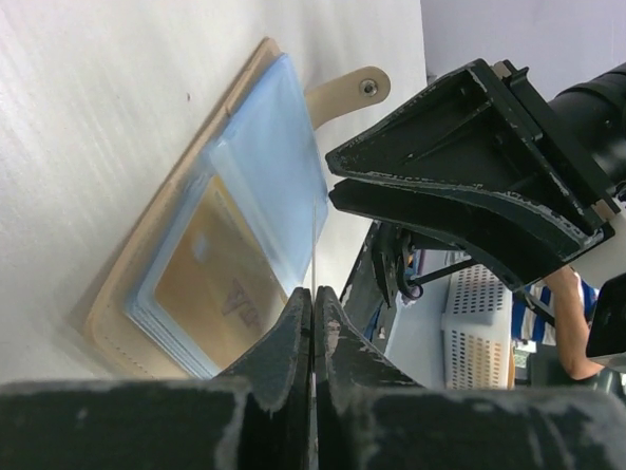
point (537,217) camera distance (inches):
7.6
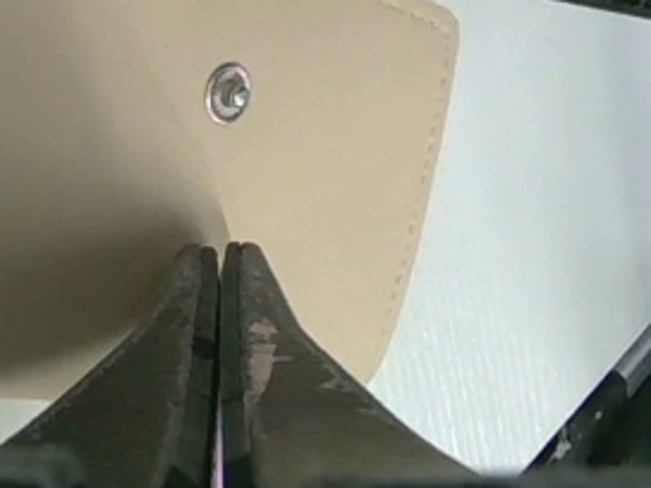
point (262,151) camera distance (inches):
6.0
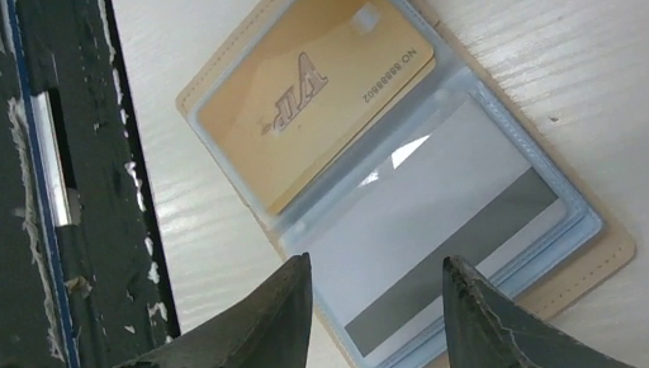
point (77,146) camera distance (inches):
10.9
